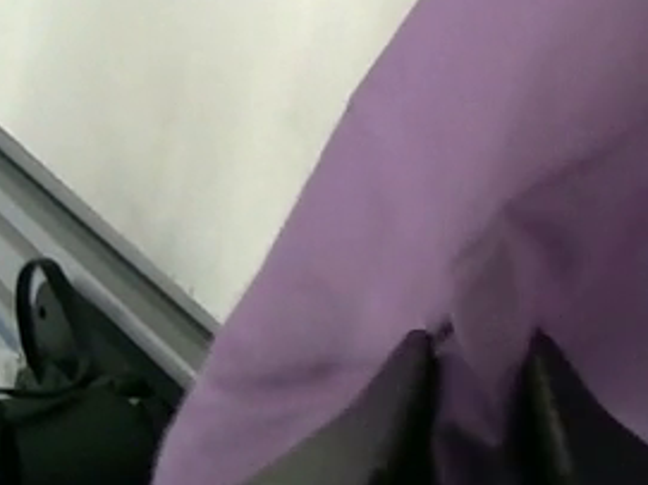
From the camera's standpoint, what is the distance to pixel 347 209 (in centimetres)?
16.4

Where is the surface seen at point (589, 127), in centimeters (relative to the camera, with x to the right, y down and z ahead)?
(4.2, -1.8, 14.5)

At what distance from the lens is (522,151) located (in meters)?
0.143

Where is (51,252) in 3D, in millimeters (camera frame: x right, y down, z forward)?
(-122, 4, 455)

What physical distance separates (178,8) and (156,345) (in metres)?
0.135

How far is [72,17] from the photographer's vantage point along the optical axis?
17.81 inches

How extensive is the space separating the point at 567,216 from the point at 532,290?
0.016 meters

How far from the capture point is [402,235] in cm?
15.3

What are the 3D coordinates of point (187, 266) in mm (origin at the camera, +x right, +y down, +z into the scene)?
(-52, 9, 381)

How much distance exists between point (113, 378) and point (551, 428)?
12.19 inches

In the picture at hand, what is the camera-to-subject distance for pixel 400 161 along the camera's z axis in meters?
0.158

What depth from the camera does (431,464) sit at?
0.405ft

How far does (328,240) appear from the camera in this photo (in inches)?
6.52

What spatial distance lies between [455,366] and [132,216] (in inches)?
11.75

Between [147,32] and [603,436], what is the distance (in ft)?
1.130

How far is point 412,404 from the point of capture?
4.41 inches

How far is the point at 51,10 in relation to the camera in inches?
18.39
